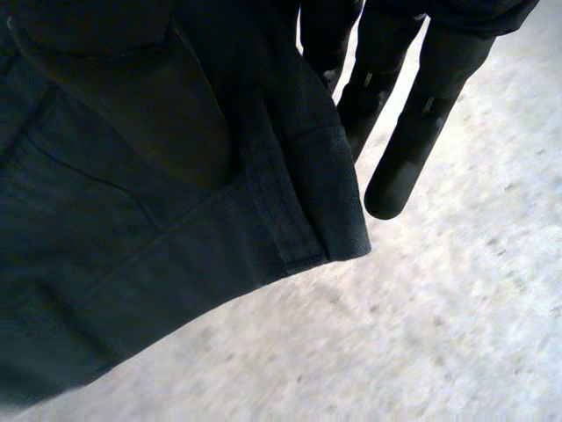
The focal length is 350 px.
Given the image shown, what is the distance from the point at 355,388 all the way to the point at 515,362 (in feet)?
0.87

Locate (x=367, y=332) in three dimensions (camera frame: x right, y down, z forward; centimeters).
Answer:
(13.4, 18.7, 51.7)

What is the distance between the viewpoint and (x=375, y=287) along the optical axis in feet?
1.79

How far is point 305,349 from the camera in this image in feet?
1.62

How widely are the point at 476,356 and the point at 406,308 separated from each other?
0.420ft

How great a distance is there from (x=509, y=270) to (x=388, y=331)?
25.5 centimetres

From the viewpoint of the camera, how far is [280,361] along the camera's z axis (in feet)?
1.59

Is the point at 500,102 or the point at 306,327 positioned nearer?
the point at 306,327

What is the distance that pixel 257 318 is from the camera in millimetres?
500

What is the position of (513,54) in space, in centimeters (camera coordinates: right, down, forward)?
(55.1, -36.0, 80.1)

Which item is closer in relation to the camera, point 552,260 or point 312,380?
point 312,380

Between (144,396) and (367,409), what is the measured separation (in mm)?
302

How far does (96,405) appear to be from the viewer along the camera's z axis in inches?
16.96

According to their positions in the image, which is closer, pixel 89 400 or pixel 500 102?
pixel 89 400

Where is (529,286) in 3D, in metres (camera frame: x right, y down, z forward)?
(0.429, 0.133, 0.585)

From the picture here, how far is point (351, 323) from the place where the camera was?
0.52 metres

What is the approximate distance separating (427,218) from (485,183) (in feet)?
0.51

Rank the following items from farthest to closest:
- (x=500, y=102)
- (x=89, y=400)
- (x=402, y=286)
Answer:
(x=500, y=102)
(x=402, y=286)
(x=89, y=400)

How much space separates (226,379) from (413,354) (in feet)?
0.91

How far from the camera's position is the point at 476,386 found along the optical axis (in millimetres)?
511

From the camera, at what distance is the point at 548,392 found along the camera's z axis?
0.52 metres

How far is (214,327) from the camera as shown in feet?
1.60

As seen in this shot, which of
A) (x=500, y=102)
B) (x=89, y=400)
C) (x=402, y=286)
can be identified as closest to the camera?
(x=89, y=400)
